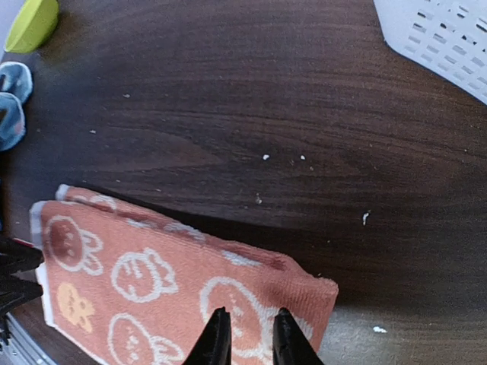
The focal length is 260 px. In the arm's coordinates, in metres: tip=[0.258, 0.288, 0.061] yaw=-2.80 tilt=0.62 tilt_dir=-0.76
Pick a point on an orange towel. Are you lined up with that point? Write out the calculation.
Orange towel: at (134, 280)
Spot straight below the gripper: (268, 298)
Gap right in the picture: about -0.094 m
Gap up in the picture: about -0.003 m
Picture right, in the arm's axes = (cos(yaw), sin(yaw)) = (cos(-2.80), sin(-2.80)) = (-0.942, -0.335)
Picture up, in the arm's axes = (-sin(yaw), cos(yaw)) = (0.335, -0.942)
Move = gap right * picture right + gap up * picture up = -0.094 * (-0.942, -0.335) + (-0.003) * (0.335, -0.942) = (0.088, 0.034) m
New position = tip + move = (0.258, 0.288) + (0.088, 0.034) = (0.346, 0.322) m
Distance to move = sqrt(0.088^2 + 0.034^2) = 0.094 m
Lined up (within 0.02 m)? 0.094 >= 0.02, so no
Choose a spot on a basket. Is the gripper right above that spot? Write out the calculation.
Basket: at (438, 33)
Spot straight below the gripper: (268, 298)
Gap right in the picture: about 0.091 m
Gap up in the picture: about 0.114 m
Picture right, in the arm's axes = (cos(yaw), sin(yaw)) = (cos(-2.80), sin(-2.80)) = (-0.942, -0.335)
Picture up, in the arm's axes = (-sin(yaw), cos(yaw)) = (0.335, -0.942)
Move = gap right * picture right + gap up * picture up = 0.091 * (-0.942, -0.335) + 0.114 * (0.335, -0.942) = (-0.048, -0.138) m
New position = tip + move = (0.258, 0.288) + (-0.048, -0.138) = (0.210, 0.150) m
Distance to move = sqrt((-0.048)^2 + (-0.138)^2) = 0.146 m
Lined up (within 0.02 m)? 0.146 >= 0.02, so no
